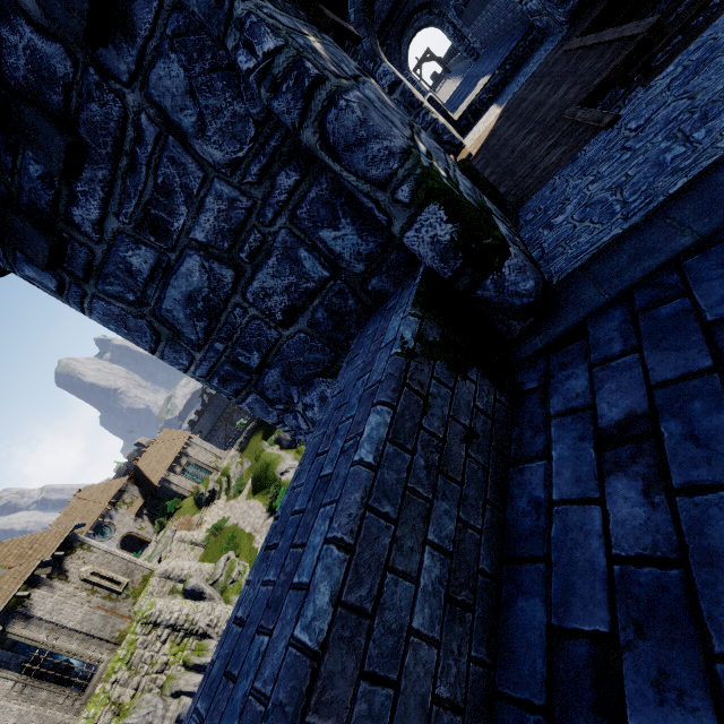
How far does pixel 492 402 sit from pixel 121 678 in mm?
25243

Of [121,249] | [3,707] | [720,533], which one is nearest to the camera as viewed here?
[720,533]

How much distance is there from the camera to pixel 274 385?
4.16 m

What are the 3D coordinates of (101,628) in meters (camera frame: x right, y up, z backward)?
(-13.46, -13.75, -18.69)

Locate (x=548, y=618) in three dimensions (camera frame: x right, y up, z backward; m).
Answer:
(0.86, -1.19, -1.68)

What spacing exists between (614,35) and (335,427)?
21.7 feet

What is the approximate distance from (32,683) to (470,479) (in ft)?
82.9

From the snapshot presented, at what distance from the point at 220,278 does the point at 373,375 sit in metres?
1.95

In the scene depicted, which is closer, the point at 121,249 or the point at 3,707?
the point at 121,249

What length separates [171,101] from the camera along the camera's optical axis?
2580 mm

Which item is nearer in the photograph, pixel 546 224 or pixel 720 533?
pixel 720 533

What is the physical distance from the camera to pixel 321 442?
8.09 ft

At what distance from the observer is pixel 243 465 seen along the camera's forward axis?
4106 centimetres

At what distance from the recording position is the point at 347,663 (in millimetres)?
1401

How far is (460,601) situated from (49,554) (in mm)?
28705

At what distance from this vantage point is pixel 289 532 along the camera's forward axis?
2047 mm

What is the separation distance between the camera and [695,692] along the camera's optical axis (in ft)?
3.94

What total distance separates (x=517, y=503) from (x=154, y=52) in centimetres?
373

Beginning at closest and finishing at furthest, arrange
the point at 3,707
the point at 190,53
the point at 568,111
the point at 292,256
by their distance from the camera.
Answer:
the point at 190,53, the point at 292,256, the point at 568,111, the point at 3,707

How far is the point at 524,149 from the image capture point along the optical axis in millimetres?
5551

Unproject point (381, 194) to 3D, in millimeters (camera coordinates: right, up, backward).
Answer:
(140, 1189, -2562)

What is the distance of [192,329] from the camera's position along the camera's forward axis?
3832 mm

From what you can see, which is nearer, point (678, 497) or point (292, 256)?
point (678, 497)
